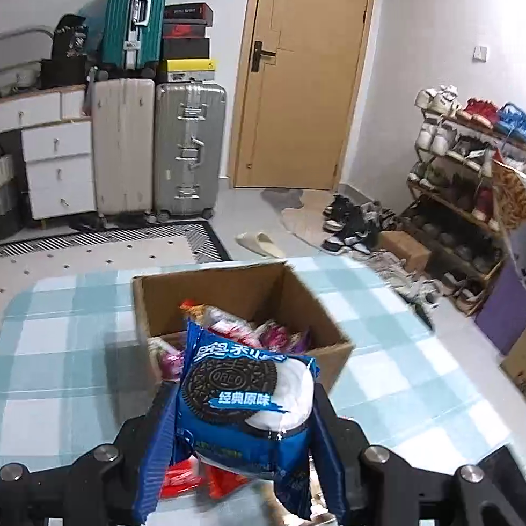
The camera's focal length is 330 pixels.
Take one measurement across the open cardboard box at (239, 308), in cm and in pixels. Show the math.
True size ~ 26.1 cm
Endpoints: (134, 278), (349, 339)
Apparent size = sqrt((349 - 134)**2 + (339 - 278)**2) = 223 px
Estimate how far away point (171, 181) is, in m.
1.586
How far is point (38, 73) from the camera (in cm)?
111.6
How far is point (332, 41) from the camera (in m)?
1.737
